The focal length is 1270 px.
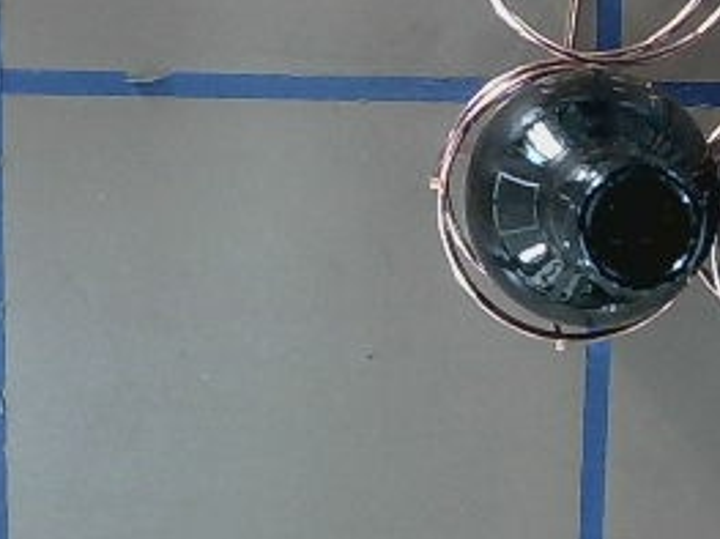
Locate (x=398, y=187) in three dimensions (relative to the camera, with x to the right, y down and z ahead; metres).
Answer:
(0.015, -0.033, 0.506)

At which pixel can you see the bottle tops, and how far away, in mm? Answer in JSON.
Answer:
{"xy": [584, 212], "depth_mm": 248}

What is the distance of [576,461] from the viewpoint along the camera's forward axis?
522 millimetres

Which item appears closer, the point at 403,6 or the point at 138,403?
the point at 403,6

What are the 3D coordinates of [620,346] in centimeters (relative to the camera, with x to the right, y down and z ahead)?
(10.5, 3.1, 51.0)

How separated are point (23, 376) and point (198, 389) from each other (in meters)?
0.070

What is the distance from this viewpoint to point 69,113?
0.513 m

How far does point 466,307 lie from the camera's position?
0.513 m

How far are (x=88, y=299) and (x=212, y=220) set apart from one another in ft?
0.195

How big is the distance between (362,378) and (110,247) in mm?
113

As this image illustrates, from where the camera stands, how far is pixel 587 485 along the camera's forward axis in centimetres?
52.4

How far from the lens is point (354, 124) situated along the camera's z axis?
50.2 centimetres

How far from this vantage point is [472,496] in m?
0.530

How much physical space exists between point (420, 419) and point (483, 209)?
19.9 cm

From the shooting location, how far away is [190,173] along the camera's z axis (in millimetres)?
513

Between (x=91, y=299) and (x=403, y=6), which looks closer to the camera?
(x=403, y=6)

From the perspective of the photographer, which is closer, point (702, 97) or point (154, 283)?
point (702, 97)

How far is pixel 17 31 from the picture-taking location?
0.508m
